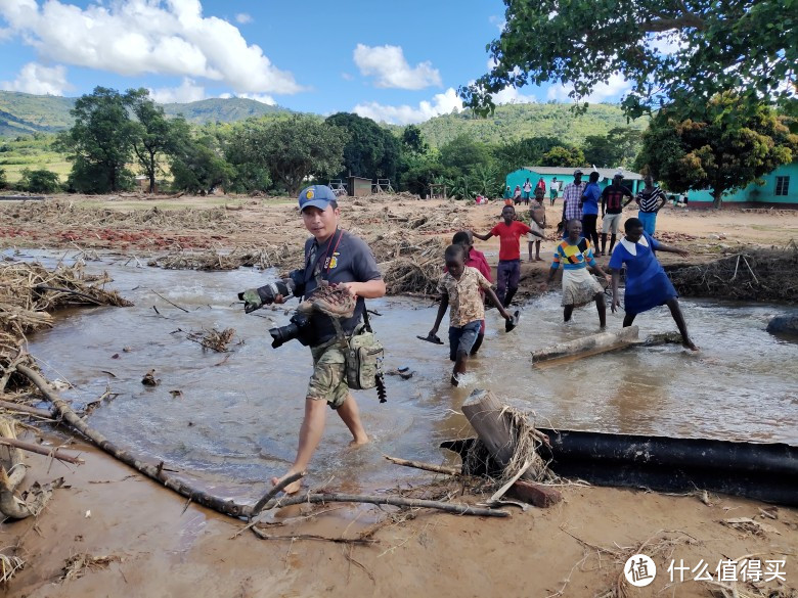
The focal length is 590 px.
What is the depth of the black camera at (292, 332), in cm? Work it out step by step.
Opposite edges: (268, 330), (308, 330)
True size ~ 25.0 cm
Size in the image = 308 - 268 = 40 px
Depth = focal length * true size / size in the image = 590 * 25.0 / 40 = 368.8 cm
